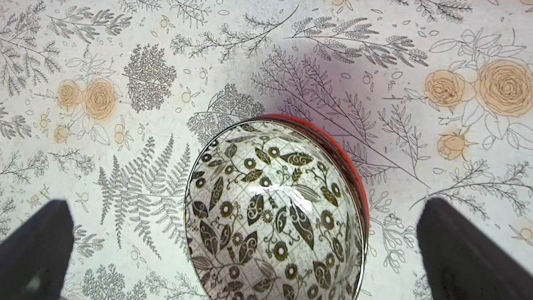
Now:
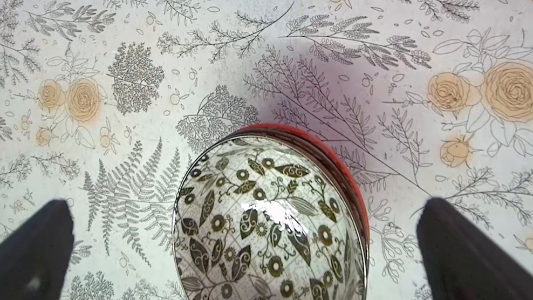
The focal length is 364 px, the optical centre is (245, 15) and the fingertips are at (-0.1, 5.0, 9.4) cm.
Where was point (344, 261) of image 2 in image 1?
[345, 242]
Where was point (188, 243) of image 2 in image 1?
[198, 225]
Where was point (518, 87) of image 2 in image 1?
[510, 83]
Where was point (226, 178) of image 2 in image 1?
[234, 166]
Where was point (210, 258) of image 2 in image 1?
[219, 241]
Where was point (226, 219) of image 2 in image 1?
[234, 206]
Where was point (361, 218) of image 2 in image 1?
[361, 200]
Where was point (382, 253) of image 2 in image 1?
[384, 244]
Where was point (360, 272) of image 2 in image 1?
[358, 245]
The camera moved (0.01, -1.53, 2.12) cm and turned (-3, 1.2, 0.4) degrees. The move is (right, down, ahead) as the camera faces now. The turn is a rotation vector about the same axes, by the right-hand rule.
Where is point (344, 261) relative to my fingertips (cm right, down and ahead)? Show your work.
In image 1: (345, 242)
Lens distortion: small
Without the rotation = (345, 242) rotated by (3, -1.2, -0.4) degrees = (335, 215)
Shift in y = 215 − 261 = -46 px
Pixels from centre = 215 − 15 = 200 px
Depth = (focal length × move down − pixels from centre × move ahead) ÷ shift = (364 × (-1.53) − 200 × 2.12) ÷ (-46) = (-556.92 − 424) ÷ (-46) = -980.92 ÷ (-46) = 21.3 cm
Right of the camera ≈ 5.8 cm
Down from the camera ≈ 13.5 cm
Offset = (right, down, depth) − fingertips = (5.8, 13.5, 21.3) − (-0.1, 5.0, 9.4) = (5.9, 8.5, 11.9) cm
Between the fingers? no
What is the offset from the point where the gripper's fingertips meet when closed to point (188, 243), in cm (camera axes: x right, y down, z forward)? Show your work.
In image 1: (198, 225)
Lens distortion: small
Without the rotation = (198, 225) rotated by (3, -1.2, -0.4) degrees = (193, 201)
Shift in y = 201 − 243 = -42 px
Pixels from centre = 201 − 15 = 186 px
Depth = (focal length × move down − pixels from centre × move ahead) ÷ shift = (364 × (-1.53) − 186 × 2.12) ÷ (-42) = (-556.92 − 394.32) ÷ (-42) = -951.24 ÷ (-42) = 22.6 cm
Right of the camera ≈ -3.6 cm
Down from the camera ≈ 13.2 cm
Offset = (right, down, depth) − fingertips = (-3.6, 13.2, 22.6) − (-0.1, 5.0, 9.4) = (-3.5, 8.2, 13.2) cm
Between the fingers? no
